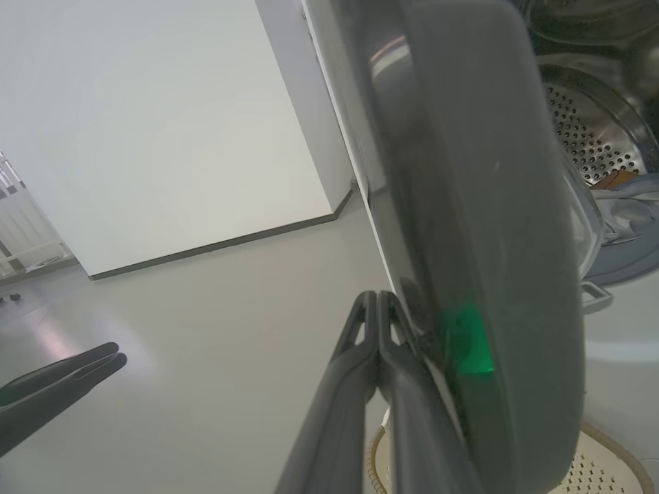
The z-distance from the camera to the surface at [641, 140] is 50 cm.
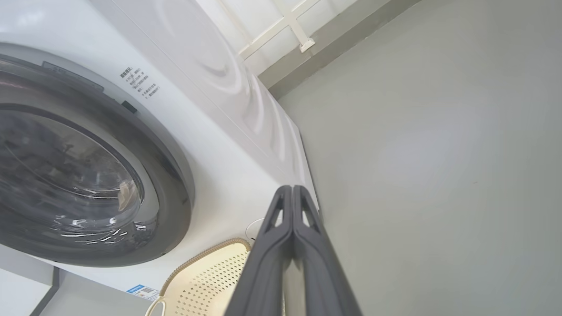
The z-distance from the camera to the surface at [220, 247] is 60 cm.
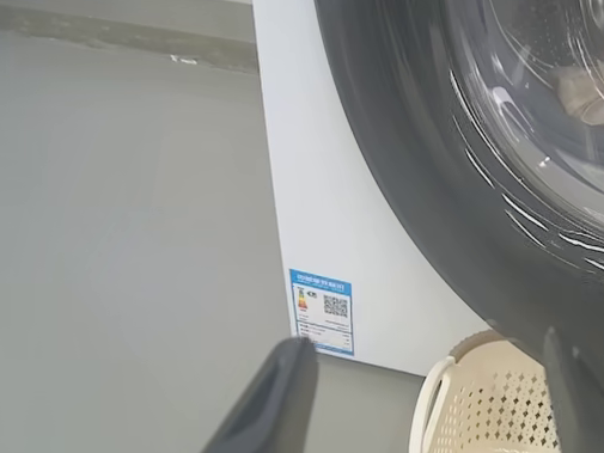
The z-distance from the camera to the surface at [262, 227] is 93 cm.
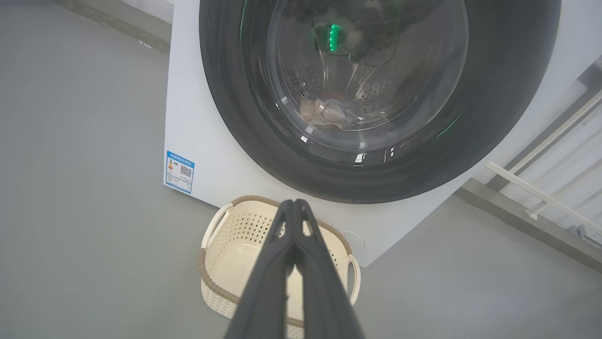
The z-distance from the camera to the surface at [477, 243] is 109 cm.
